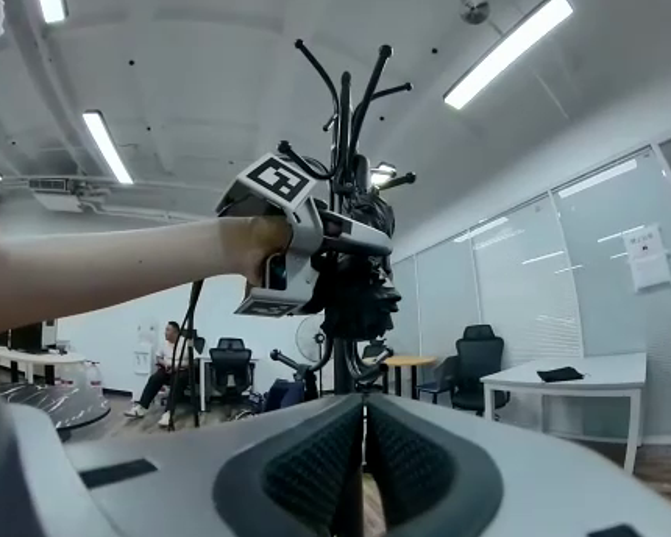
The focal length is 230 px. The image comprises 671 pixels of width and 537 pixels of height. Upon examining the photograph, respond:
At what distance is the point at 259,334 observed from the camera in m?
3.807

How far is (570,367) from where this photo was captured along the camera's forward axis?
1031 mm

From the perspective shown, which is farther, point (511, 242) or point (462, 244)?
point (462, 244)

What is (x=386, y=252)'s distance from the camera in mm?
263

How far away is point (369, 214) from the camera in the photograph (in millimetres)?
310

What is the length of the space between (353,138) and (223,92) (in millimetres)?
3276

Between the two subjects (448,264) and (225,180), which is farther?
(225,180)

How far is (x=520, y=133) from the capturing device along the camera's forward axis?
2.149 meters

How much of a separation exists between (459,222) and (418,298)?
1.346 m

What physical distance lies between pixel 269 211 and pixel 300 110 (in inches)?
132.76

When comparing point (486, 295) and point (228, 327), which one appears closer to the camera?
point (486, 295)

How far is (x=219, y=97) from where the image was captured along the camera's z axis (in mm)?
2588

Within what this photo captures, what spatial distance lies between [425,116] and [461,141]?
2.174ft

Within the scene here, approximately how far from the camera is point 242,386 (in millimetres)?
2967

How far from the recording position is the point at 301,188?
0.222 metres

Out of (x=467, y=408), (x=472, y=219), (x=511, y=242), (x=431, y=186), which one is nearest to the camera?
(x=467, y=408)

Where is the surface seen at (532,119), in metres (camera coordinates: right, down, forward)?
(2.292, -1.830, 1.961)

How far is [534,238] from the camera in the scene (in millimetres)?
1989

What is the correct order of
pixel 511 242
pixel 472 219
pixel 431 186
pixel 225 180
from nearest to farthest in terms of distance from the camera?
1. pixel 511 242
2. pixel 472 219
3. pixel 431 186
4. pixel 225 180

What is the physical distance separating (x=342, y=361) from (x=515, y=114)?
136.99 inches

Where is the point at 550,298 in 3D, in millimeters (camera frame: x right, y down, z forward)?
(2111, 294, 1761)

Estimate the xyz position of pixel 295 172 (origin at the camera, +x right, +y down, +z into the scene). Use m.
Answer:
(-0.042, -0.098, 0.232)

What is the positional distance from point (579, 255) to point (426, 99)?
2.442 m
